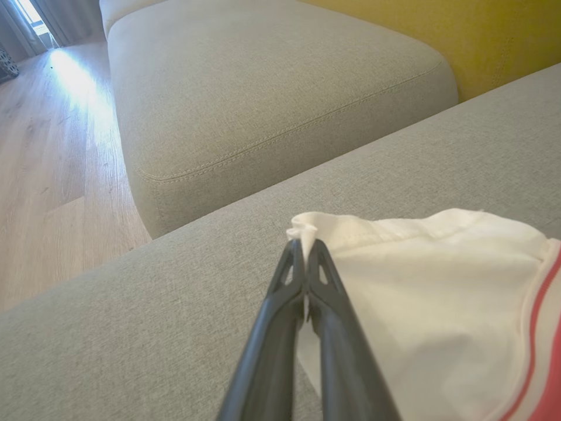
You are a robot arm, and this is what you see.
Depth reading at the grey sofa seat located at (105,351)?
Answer:
Approx. 18.7 centimeters.
Given the surface at (38,383) and the pale wooden floor located at (1,193), return the one farther from the camera.
Answer:
The pale wooden floor located at (1,193).
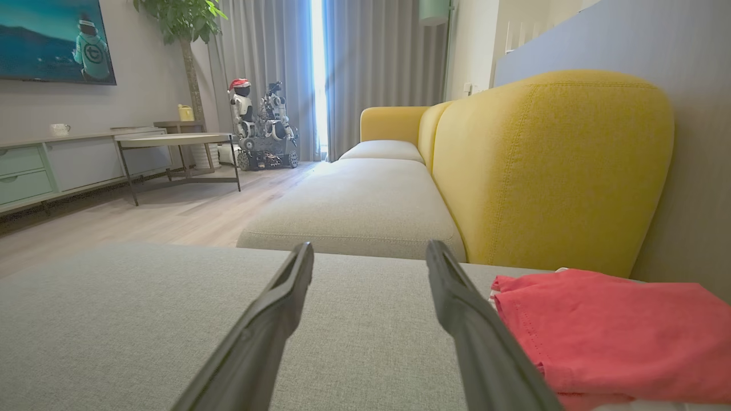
Depth reading at the garment located at (611,331)?
Answer:
Approx. 21.7 centimeters.
Given the yellow backrest located at (549,165) and the surface at (199,103), return the one farther from the camera.
Answer:
The surface at (199,103).
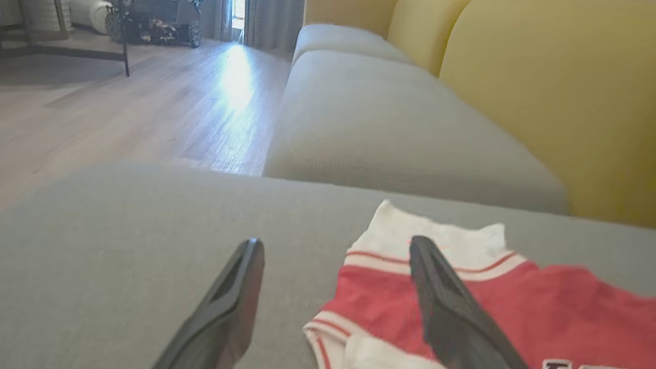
Depth reading at the surface at (272,169)?
Answer:
Approx. 67.1 centimeters.
Given the surface at (320,153) and the surface at (269,21), return the one farther from the camera.
Answer:
The surface at (269,21).
